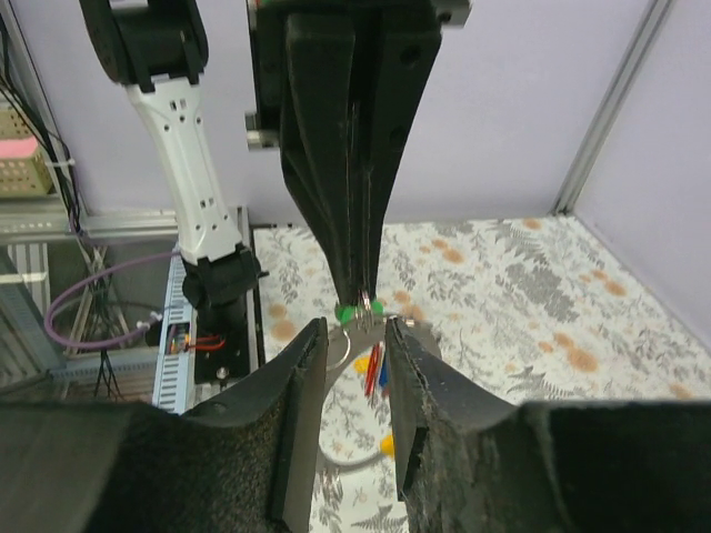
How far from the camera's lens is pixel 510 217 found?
103.1 cm

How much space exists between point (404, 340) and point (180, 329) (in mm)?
570

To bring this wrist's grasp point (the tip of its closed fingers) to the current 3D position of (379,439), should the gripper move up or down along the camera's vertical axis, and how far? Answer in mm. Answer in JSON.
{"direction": "down", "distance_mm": 185}

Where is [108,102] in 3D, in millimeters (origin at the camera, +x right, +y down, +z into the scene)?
(-392, -264, 672)

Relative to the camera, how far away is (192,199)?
1.558 ft

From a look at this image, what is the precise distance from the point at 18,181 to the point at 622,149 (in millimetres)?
1149

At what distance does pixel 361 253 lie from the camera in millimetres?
193

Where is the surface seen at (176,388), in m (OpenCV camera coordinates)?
(-0.231, 0.147, 0.545)

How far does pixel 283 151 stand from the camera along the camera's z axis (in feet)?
0.661

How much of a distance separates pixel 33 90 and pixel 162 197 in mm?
242

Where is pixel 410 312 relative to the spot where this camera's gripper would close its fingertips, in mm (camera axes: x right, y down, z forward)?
(82, 47, 543)

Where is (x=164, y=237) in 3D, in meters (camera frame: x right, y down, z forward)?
(-0.355, -0.063, 0.791)

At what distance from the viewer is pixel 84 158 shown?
2.361 ft

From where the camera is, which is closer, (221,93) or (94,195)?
(221,93)

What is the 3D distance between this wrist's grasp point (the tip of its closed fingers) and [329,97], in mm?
81

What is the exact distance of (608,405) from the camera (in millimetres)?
34

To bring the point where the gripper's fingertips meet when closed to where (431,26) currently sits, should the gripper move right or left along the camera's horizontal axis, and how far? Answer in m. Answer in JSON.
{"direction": "right", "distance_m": 0.025}

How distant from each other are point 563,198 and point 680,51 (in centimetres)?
35.0

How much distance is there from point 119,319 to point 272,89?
62.9 cm

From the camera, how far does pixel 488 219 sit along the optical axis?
1.019m

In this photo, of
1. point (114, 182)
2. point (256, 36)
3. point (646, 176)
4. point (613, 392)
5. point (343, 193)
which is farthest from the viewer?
point (646, 176)

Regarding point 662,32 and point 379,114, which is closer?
point 379,114

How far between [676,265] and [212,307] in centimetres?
78.9

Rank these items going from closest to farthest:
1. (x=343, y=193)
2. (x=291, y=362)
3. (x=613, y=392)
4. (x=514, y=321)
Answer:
(x=291, y=362) < (x=343, y=193) < (x=613, y=392) < (x=514, y=321)

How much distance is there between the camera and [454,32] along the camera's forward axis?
2.360ft

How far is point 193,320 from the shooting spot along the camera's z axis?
2.074 feet

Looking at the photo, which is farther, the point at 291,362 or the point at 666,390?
the point at 666,390
